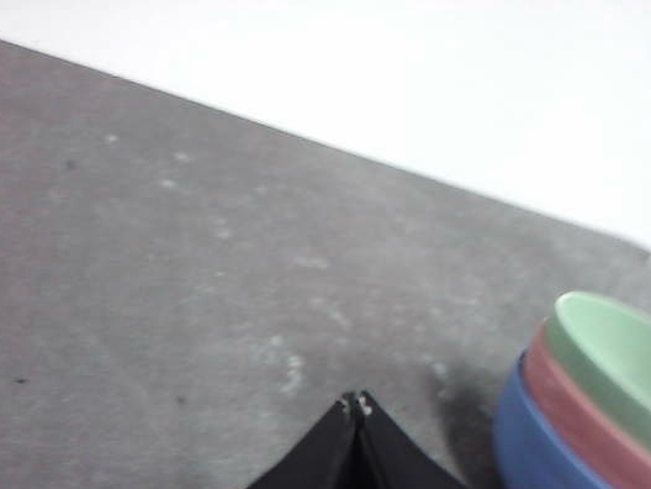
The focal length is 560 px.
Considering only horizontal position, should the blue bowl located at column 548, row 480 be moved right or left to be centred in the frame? left
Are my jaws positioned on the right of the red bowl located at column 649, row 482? No
